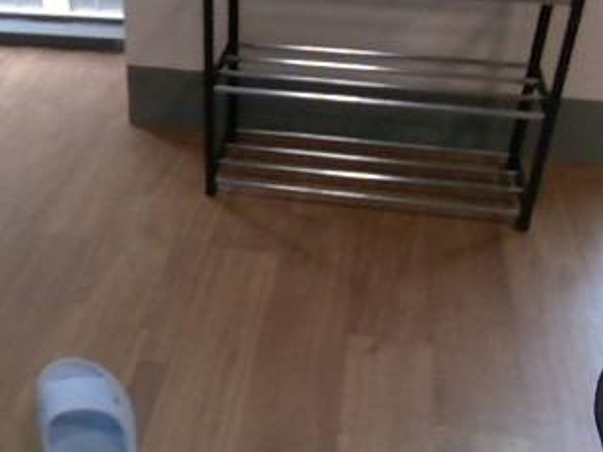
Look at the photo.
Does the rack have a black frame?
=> Yes, the upright parts of the rack's frame are black.
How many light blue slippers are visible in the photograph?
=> One slipper
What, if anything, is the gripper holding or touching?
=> No gripper is clearly visible, and nothing is seen being held.
nearer the camera? the spot at [206, 373] or the spot at [144, 222]
=> the spot at [206, 373]
Is the distance from the camera to the spot at [346, 216] smaller than the distance from the camera to the spot at [125, 105]?
=> yes
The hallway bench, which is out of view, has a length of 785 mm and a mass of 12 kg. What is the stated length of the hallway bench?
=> 785 mm
What's the distance to the spot at [144, 226] from the camera position?
=> roughly 102.9 centimeters
